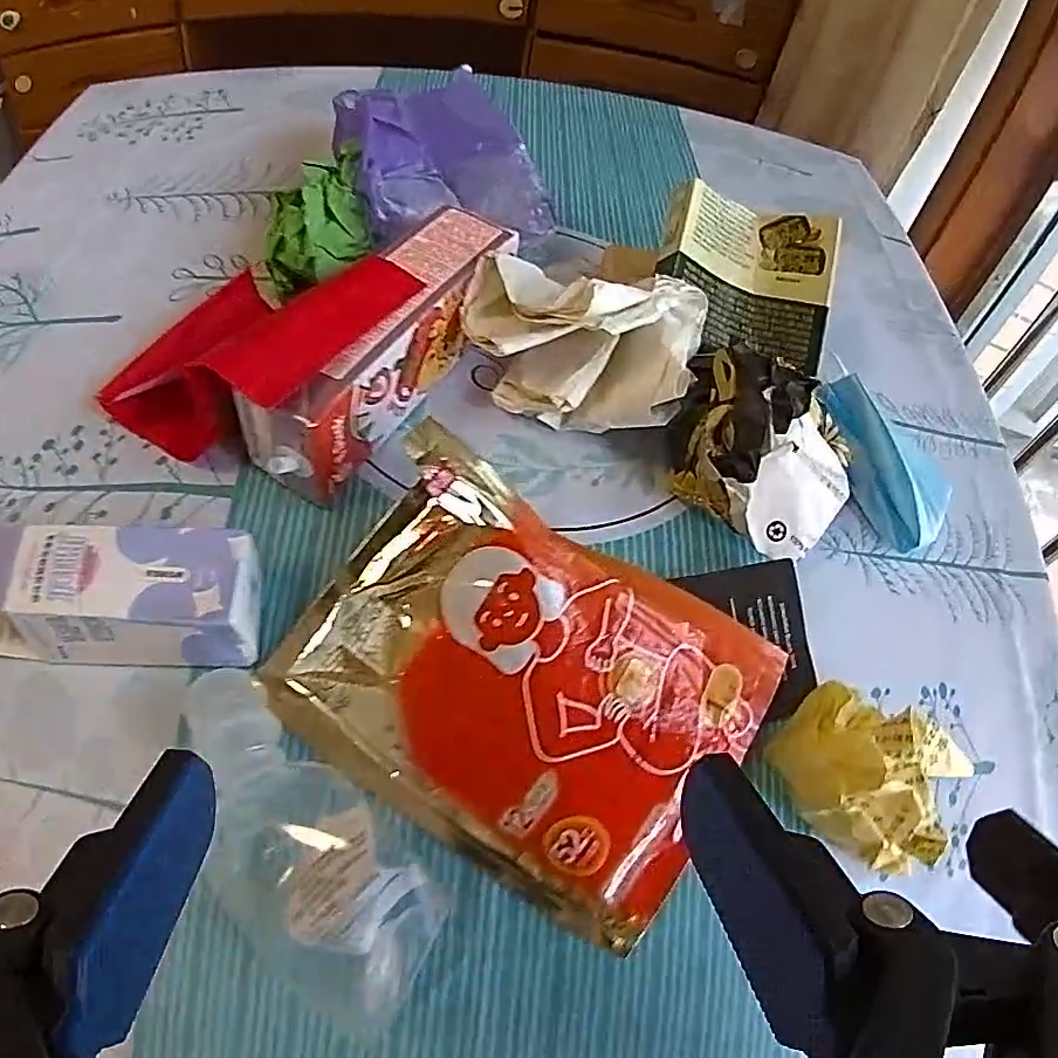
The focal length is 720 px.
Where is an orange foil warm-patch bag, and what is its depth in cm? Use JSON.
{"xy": [501, 678], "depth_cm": 20.6}
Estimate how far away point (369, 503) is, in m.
0.264
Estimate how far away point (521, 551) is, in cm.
21.6
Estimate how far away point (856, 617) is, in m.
0.256
